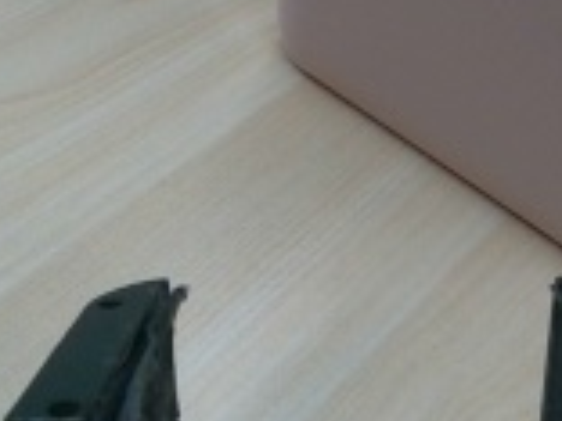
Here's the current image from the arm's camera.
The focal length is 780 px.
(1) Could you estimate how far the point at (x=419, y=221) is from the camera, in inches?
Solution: I'd estimate 9.0 in.
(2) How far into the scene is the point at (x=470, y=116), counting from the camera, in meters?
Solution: I'd say 0.218 m.
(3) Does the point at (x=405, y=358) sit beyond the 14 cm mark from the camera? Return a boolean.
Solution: True
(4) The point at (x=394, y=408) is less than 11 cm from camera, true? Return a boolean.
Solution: False
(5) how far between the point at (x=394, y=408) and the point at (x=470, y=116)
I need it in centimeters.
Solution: My estimate is 8.3 cm.
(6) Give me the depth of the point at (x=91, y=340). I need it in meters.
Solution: I'd estimate 0.087 m.
